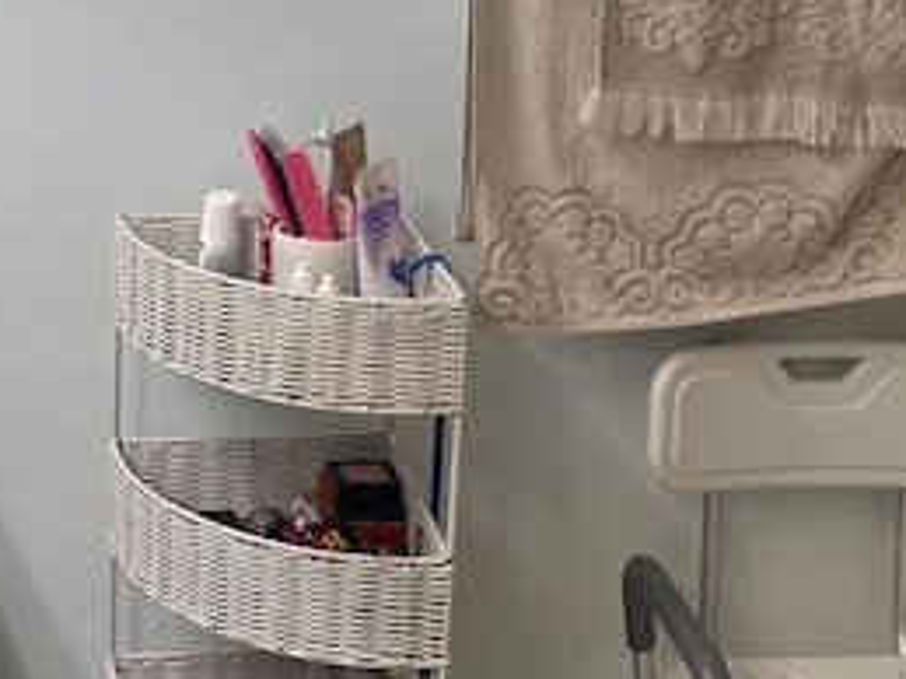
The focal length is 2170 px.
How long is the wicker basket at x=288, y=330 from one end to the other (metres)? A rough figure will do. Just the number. 0.3
